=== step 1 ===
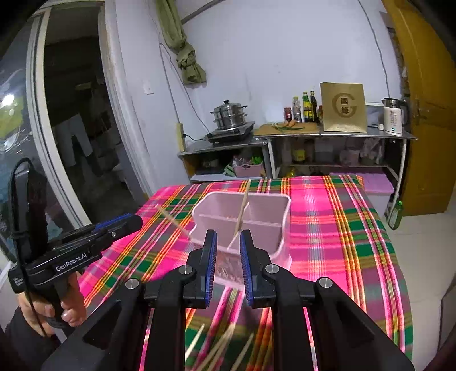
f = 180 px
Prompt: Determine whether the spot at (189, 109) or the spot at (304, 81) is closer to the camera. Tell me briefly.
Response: The spot at (304, 81), I think.

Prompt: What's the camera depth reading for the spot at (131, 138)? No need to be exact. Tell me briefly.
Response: Approximately 42 inches.

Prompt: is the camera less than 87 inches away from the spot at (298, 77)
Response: yes

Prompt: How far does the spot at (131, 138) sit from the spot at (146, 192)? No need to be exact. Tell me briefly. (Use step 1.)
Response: roughly 19 inches

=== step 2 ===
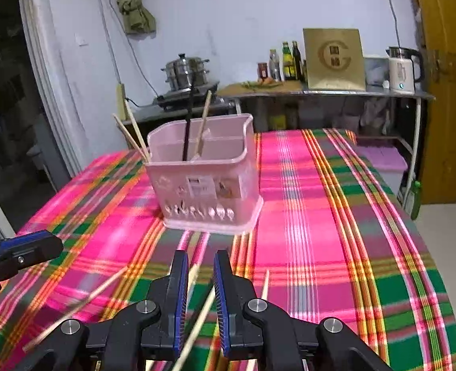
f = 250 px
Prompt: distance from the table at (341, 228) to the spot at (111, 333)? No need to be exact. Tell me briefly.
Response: Around 12 inches.

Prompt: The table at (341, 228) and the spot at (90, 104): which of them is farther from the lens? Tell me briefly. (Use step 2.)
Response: That's the spot at (90, 104).

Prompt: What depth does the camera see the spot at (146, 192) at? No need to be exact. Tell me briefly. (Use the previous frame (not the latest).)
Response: It's 53 inches away.

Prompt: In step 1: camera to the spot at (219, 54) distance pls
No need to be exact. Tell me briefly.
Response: It's about 49 inches away.

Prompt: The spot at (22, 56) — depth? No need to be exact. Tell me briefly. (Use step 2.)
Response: 72 inches.

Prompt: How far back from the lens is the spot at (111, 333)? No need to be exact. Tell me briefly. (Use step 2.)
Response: 2 inches.

